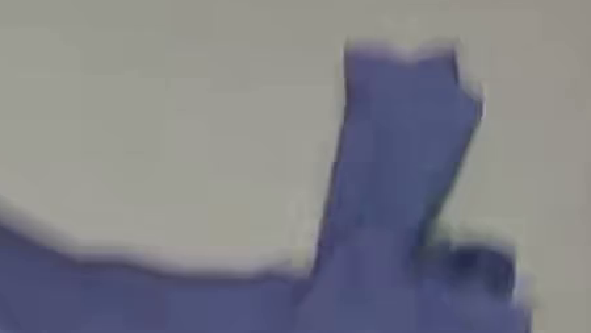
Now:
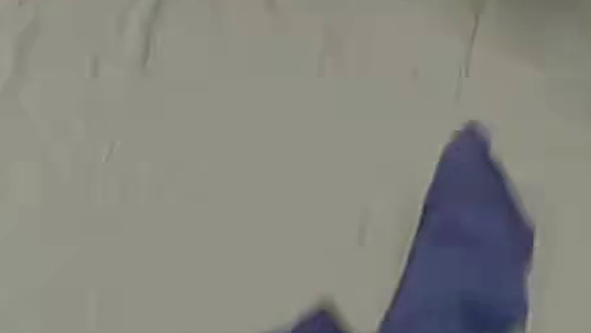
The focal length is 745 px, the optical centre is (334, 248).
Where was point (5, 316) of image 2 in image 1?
[10, 100]
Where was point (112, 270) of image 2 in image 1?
[103, 65]
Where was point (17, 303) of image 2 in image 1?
[20, 90]
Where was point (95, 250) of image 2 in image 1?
[88, 54]
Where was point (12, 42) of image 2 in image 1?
out of view
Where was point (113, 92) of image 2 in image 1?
out of view
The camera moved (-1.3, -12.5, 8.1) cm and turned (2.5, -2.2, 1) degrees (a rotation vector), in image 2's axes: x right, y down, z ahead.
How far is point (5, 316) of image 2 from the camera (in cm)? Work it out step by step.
Match in image 1: (10, 100)
Lens distortion: too large to triangulate
Estimated depth ≈ 43.7 cm
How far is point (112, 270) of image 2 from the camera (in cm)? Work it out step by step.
Match in image 1: (103, 65)
Lens distortion: too large to triangulate
Estimated depth ≈ 46.2 cm
